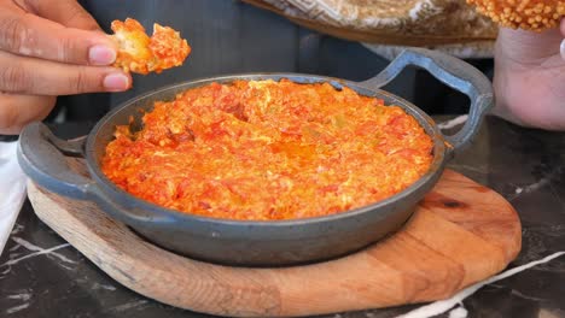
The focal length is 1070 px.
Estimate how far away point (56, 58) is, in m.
0.58
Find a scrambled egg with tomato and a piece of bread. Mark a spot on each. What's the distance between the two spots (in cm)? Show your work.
Scrambled egg with tomato: at (269, 152), depth ≈ 56.9 cm
Piece of bread: at (147, 47), depth ≈ 58.2 cm
Difference in the image plane ≈ 8.8 cm
Depth difference = 58.2 - 56.9 = 1.3 cm
Total distance = √(difference in the image plane² + depth difference²) = √(8.8² + 1.3²) = 8.9 cm
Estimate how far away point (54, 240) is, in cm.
57.2
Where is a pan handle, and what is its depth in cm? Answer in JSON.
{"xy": [69, 182], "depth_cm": 51.2}
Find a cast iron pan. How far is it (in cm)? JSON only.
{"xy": [257, 233], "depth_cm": 48.9}
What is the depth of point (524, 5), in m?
0.57
